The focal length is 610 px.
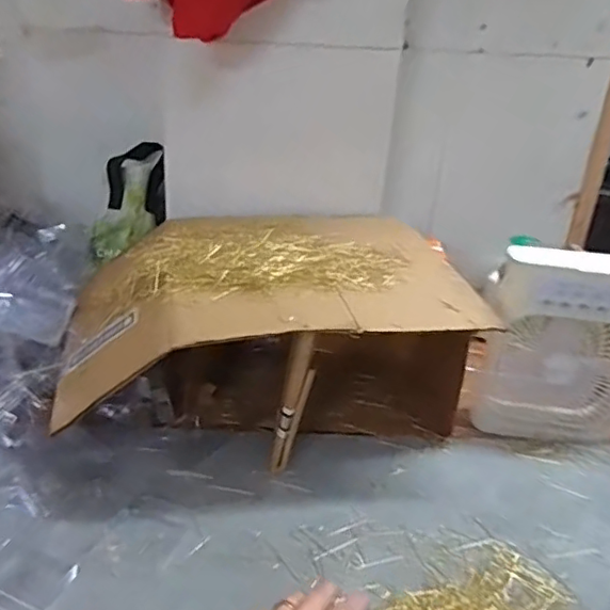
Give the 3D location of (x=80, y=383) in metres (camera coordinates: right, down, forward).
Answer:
(-0.261, 0.092, 0.688)

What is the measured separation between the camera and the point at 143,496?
66.5 centimetres

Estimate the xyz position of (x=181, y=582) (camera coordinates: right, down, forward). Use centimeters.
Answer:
(-12.1, 27.2, 57.4)

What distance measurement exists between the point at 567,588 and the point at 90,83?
3.258ft

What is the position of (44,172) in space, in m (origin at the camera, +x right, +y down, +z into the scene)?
(-0.471, -0.238, 1.089)

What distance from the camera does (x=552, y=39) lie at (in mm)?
1040

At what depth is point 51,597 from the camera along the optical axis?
535 millimetres

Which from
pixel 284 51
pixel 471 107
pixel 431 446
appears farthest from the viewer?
pixel 471 107

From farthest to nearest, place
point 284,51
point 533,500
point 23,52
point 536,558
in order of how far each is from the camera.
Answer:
point 23,52, point 284,51, point 533,500, point 536,558

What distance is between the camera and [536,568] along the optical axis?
0.62 metres

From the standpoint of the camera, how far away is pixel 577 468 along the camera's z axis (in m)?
0.78

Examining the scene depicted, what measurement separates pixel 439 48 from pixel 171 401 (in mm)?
716

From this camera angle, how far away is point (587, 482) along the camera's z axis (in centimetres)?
75.2

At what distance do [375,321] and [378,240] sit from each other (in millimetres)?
236

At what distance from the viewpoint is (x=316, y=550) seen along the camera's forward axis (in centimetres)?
62.0

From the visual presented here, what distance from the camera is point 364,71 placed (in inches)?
36.07

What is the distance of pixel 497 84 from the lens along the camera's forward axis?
1.08m

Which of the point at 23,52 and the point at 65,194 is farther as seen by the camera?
the point at 65,194

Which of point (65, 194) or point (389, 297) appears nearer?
point (389, 297)

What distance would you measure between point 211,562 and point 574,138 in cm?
93.5

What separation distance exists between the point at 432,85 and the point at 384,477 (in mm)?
678

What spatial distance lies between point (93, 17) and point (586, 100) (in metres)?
0.82
